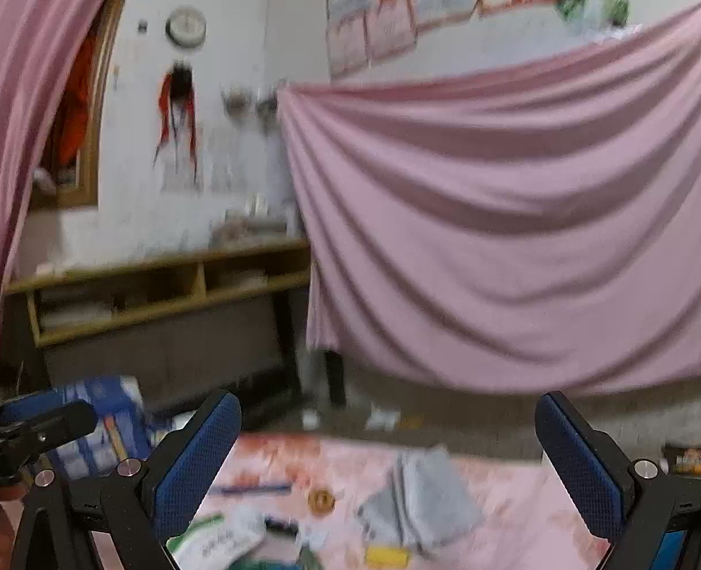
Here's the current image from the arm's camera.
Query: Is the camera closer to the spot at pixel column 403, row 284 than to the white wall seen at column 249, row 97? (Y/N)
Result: Y
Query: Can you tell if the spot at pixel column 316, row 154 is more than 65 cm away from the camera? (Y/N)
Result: Y
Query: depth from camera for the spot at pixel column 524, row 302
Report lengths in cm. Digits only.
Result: 88.3
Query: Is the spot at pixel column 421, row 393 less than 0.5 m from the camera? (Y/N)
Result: N
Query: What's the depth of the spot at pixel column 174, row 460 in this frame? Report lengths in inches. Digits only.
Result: 2.8
